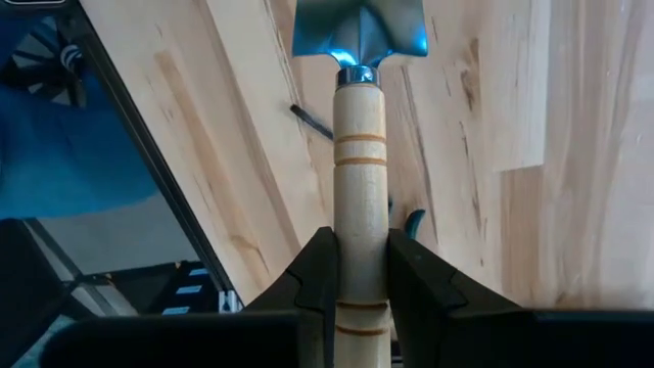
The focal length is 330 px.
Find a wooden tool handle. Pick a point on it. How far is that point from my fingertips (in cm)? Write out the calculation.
Where the fingertips would meet: pixel (364, 240), depth ≈ 10.9 cm
Wooden tool handle: pixel (362, 347), depth ≈ 9.1 cm
Ahead = object depth − fingertip depth = 9.1 − 10.9 = -1.8 cm
Right of the fingertips ≈ -0.2 cm
Down from the fingertips ≈ 2.7 cm
Distance = √(ahead² + right² + down²) = √((-1.8)² + (-0.2)² + 2.7²) = 3.3 cm
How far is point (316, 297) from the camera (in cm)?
6.1
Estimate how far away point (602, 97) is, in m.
0.241
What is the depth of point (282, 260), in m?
0.349
